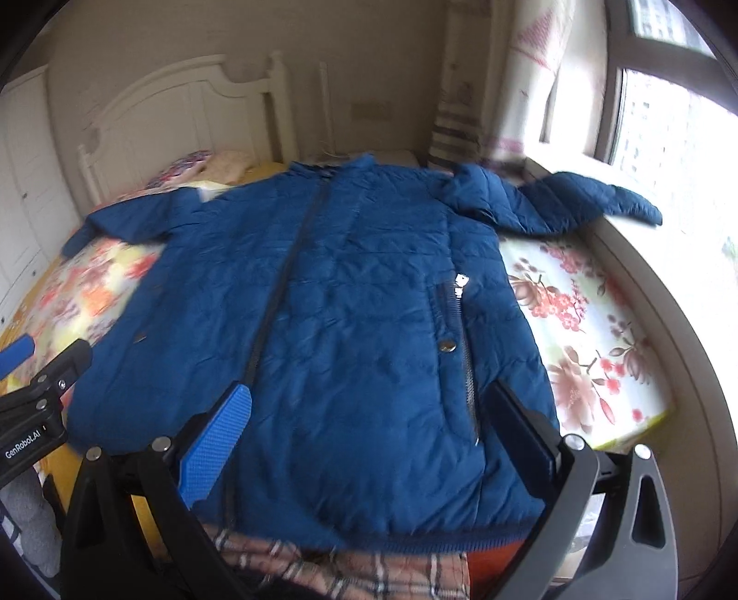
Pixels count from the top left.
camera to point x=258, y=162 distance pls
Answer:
119 centimetres
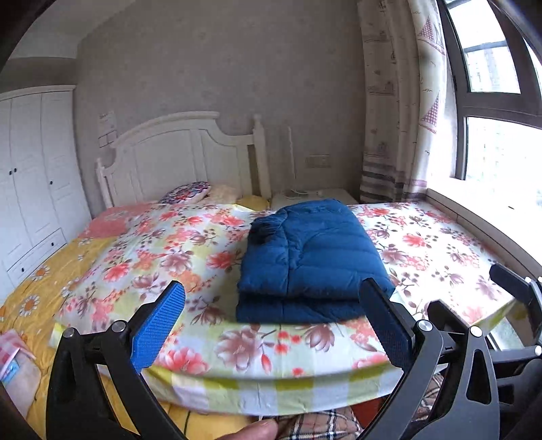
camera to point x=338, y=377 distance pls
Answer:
24 centimetres
